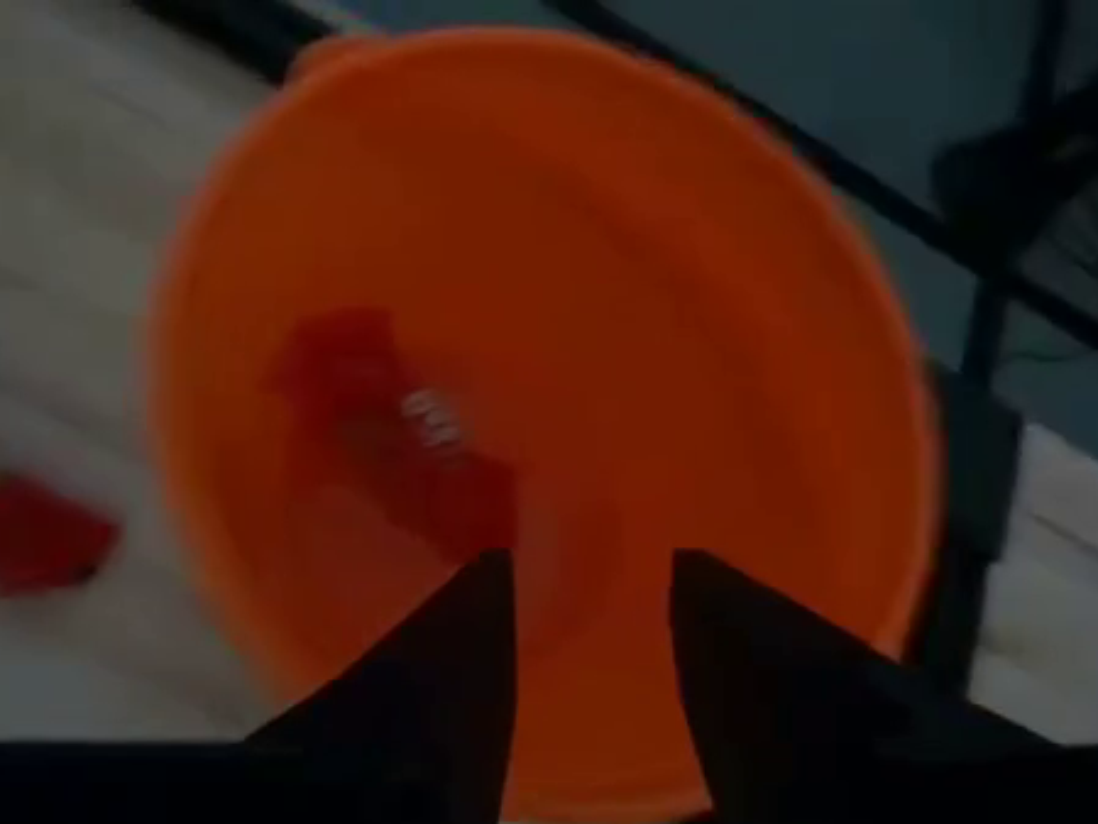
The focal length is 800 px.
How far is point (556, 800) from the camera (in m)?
0.122
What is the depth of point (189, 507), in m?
0.116
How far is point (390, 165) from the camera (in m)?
0.167
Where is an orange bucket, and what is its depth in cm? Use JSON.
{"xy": [544, 419], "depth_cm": 22.6}
